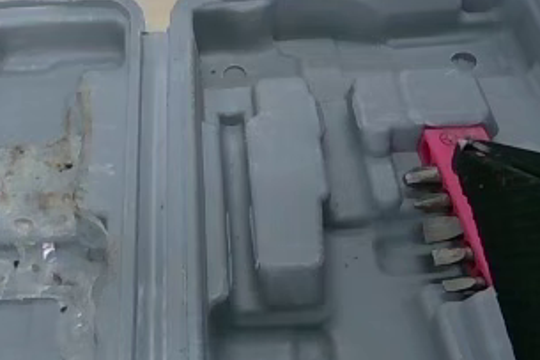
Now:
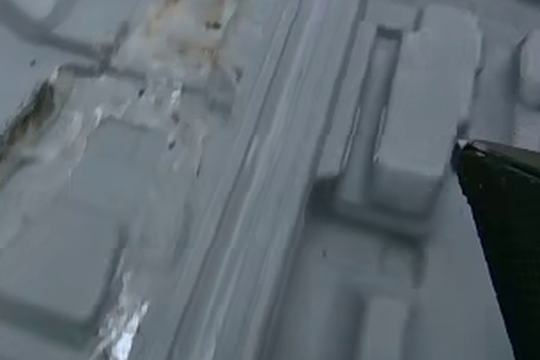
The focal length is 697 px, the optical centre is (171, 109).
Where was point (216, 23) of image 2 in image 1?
[68, 164]
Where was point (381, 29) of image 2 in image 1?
[223, 117]
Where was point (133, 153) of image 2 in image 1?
[27, 337]
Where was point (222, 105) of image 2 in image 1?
[98, 251]
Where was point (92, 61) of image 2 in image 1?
out of view
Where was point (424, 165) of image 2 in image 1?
[302, 256]
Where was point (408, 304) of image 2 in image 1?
out of view
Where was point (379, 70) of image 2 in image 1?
[234, 165]
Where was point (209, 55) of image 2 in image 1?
[71, 203]
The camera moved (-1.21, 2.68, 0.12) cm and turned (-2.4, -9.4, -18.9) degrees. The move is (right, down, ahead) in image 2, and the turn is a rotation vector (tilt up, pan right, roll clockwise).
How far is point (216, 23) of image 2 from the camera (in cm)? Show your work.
Same point in image 1: (68, 164)
Lens distortion: small
With the camera's turn undone = (68, 164) rotated by (2.4, 9.4, 18.9) degrees = (174, 117)
Disparity in y = 117 − 23 = 94 px
Pixels from centre = 117 − 109 = 8 px
Depth = (focal length × move down − pixels from centre × move ahead) ÷ disparity = (697 × 2.68 − 8 × 0.12) ÷ 94 = (1867.96 − 0.96) ÷ 94 = 1867 ÷ 94 = 19.9 cm
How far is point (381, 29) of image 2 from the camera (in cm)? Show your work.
Same point in image 1: (223, 117)
Lens distortion: small
With the camera's turn undone = (223, 117) rotated by (2.4, 9.4, 18.9) degrees = (338, 124)
Disparity in y = 124 − 29 = 95 px
Pixels from centre = 124 − 109 = 15 px
Depth = (focal length × move down − pixels from centre × move ahead) ÷ disparity = (697 × 2.68 − 15 × 0.12) ÷ 95 = (1867.96 − 1.8) ÷ 95 = 1866.16 ÷ 95 = 19.6 cm
